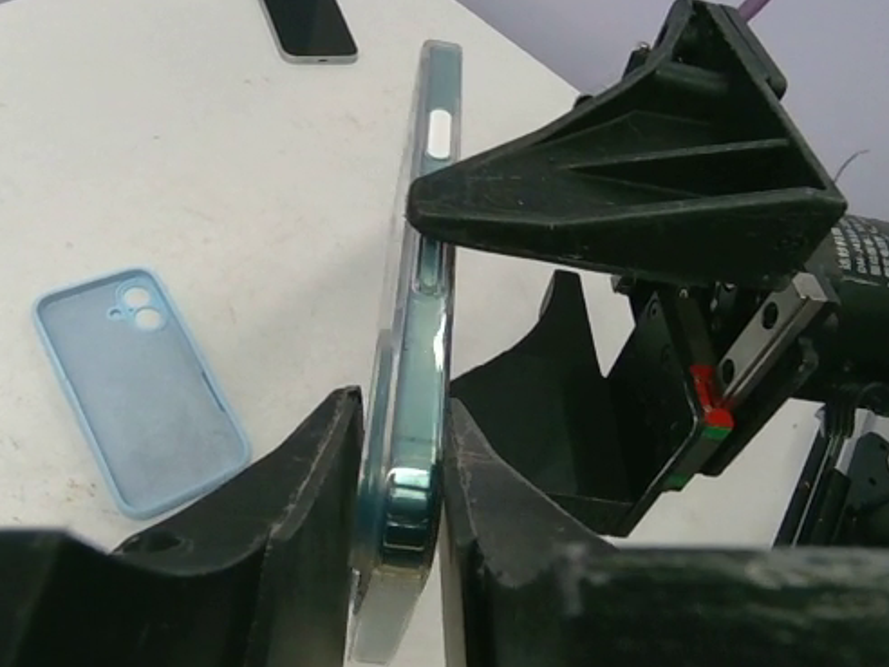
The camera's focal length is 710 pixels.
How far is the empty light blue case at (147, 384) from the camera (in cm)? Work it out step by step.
Real size ≈ 7.6 cm
Endpoints: (78, 417), (203, 358)
Size in the image = √((203 − 78)² + (417 − 358)²) = 138 px
Depth = focal length × real size / size in the image = 710 × 7.6 / 138 = 39.1 cm
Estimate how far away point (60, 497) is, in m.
0.372
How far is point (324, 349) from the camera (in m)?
0.467
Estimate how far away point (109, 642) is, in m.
0.045
